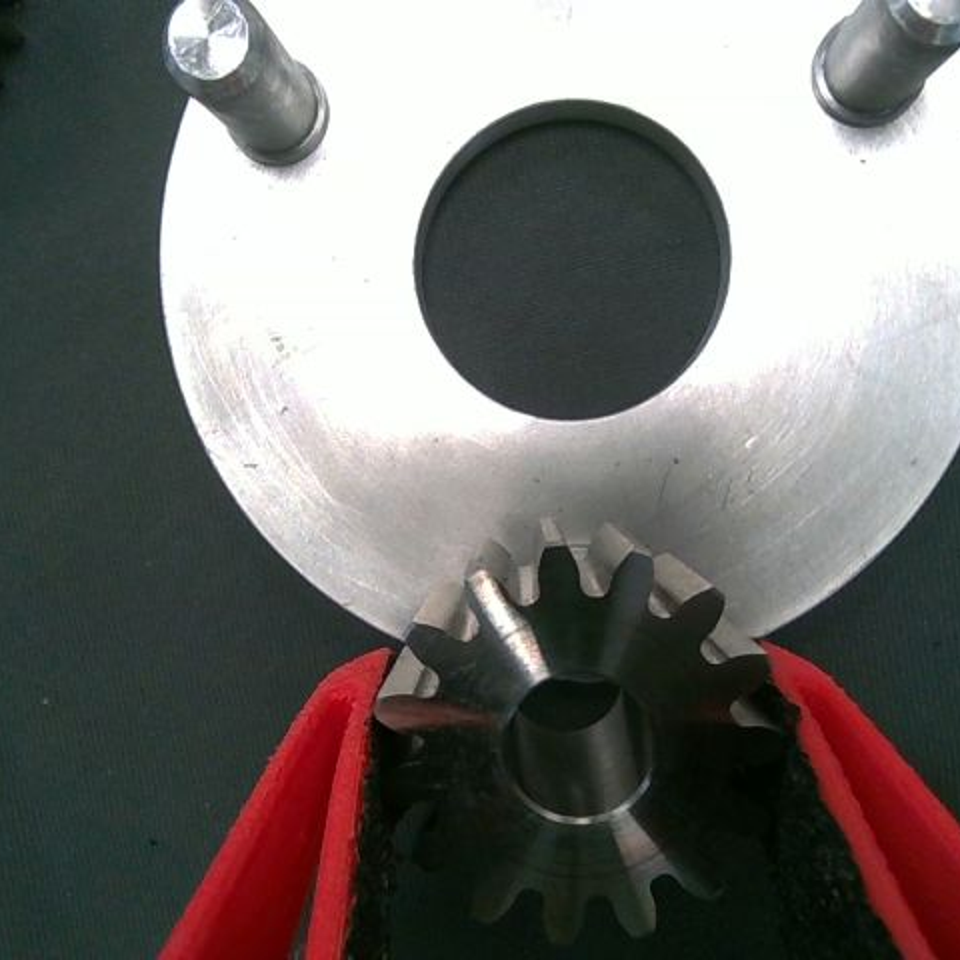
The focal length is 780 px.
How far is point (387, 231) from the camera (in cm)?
12.5
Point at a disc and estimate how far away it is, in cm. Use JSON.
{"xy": [775, 469], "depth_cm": 12.4}
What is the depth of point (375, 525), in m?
0.13
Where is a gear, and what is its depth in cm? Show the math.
Position in the image: (623, 659)
Edge pixels: (474, 563), (689, 890)
Size in pixels = sqrt((689 - 474)^2 + (890 - 563)^2) = 391 px
Real size ≈ 4.1 cm
Distance = focal length * real size / size in pixels = 780 * 4.1 / 391 = 8.2 cm
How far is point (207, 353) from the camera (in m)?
0.13
